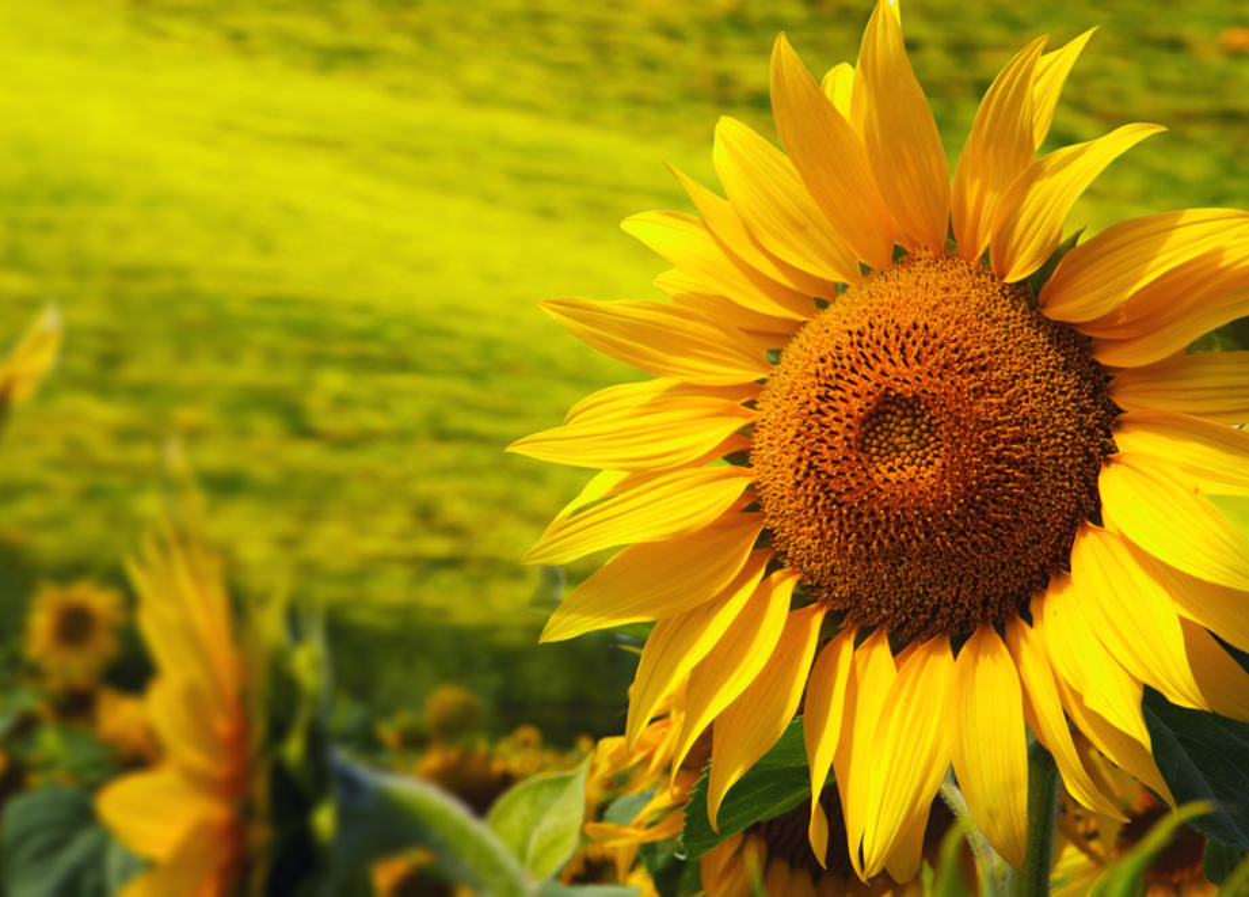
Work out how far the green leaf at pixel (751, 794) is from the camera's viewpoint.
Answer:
about 22.6 in
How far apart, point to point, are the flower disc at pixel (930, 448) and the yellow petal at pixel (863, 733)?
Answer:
about 3.7 in
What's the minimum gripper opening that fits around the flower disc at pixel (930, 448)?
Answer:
about 4.5 in
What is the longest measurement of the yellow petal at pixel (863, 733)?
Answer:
about 3.1 in
